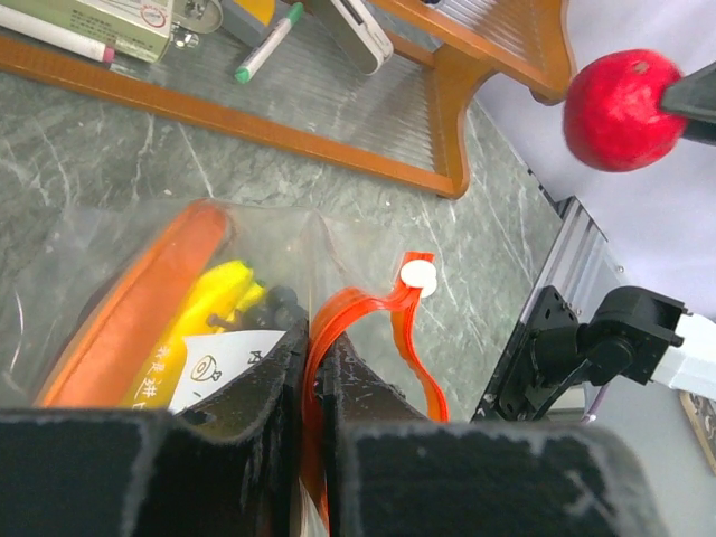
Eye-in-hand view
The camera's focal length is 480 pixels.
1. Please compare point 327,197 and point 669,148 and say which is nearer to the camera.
point 669,148
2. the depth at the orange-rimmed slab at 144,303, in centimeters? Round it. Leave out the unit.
22
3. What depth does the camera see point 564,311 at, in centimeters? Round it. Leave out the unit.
62
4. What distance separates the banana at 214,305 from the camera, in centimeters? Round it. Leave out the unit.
24
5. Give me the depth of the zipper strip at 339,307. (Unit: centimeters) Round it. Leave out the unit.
14
